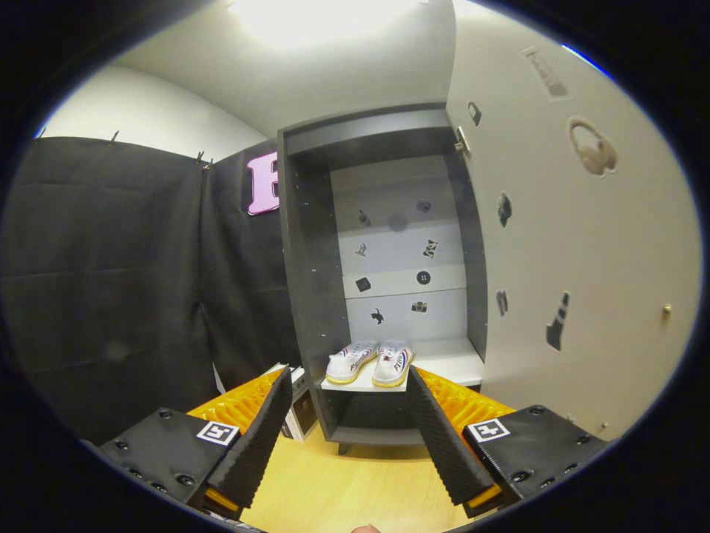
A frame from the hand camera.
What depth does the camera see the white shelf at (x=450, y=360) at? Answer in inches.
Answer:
19.1
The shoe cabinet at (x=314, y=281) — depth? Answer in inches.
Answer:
19.8
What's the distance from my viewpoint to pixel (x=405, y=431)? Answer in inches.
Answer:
17.4
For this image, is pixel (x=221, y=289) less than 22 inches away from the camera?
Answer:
no
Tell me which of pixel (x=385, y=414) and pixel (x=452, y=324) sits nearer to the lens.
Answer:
pixel (x=385, y=414)
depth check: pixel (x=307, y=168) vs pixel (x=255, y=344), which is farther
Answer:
pixel (x=255, y=344)
